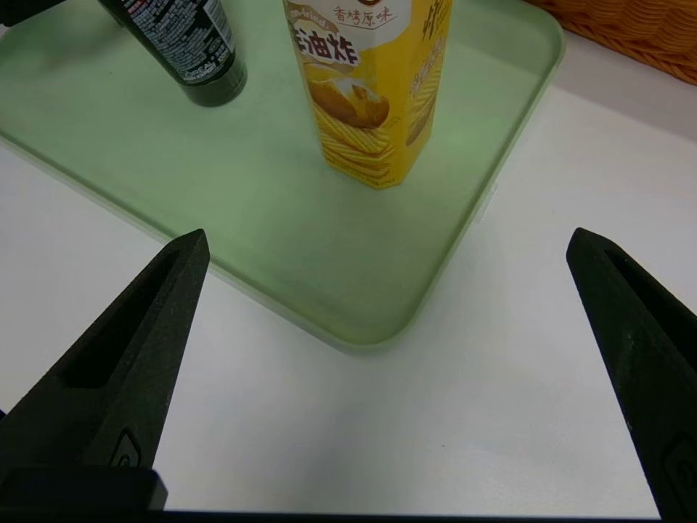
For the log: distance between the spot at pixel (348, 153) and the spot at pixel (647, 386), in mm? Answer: 223
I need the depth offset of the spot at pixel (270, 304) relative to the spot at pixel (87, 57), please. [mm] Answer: -71
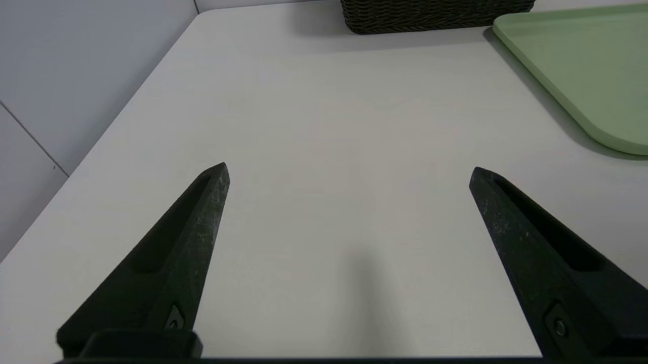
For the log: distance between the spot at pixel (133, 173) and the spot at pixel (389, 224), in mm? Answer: 217
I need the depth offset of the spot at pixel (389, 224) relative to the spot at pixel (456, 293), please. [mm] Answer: 37
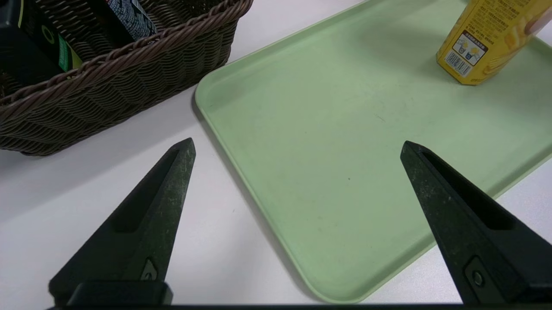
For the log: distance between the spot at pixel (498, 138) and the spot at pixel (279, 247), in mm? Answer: 249
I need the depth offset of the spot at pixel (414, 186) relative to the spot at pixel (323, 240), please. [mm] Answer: -133
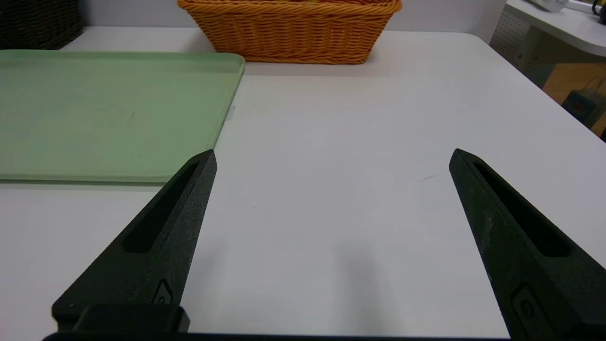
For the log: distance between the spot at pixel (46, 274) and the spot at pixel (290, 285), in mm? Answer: 162
